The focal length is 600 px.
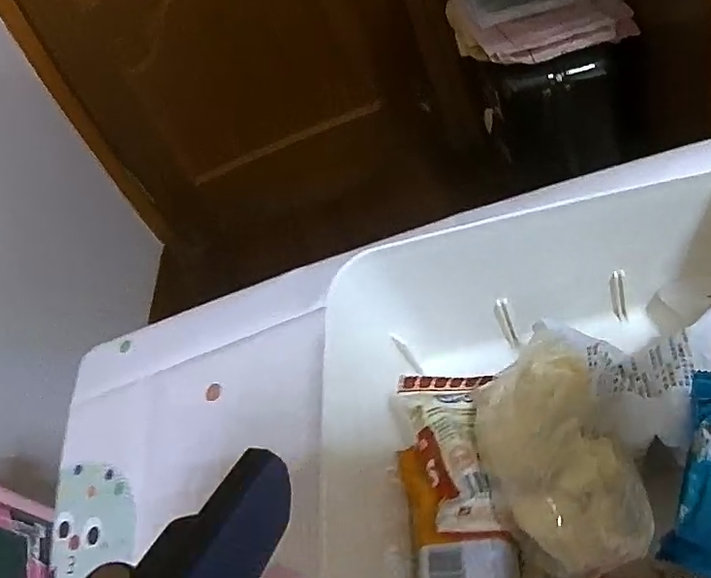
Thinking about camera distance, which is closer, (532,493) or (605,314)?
(532,493)

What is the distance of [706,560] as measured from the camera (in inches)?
6.48

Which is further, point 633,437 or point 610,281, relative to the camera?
point 610,281

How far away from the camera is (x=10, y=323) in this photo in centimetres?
101.0

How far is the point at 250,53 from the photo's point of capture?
1.294 meters

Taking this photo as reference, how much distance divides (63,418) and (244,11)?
0.924 meters

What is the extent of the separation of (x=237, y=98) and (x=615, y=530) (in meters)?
1.373

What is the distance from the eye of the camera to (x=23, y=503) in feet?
1.852

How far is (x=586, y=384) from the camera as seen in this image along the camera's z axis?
201 millimetres

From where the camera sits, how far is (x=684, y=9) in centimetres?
67.4

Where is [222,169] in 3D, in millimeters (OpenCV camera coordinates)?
(-358, -306, 1522)

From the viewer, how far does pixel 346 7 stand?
122.7cm

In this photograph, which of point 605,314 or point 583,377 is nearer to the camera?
point 583,377

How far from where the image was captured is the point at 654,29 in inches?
31.55

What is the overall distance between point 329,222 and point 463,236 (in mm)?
1296

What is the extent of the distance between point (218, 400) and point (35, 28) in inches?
49.41

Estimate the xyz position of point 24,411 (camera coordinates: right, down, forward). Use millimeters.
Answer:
(-634, 217, 979)

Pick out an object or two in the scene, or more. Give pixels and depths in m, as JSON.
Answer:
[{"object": "white tray", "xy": [354, 415], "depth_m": 0.244}]
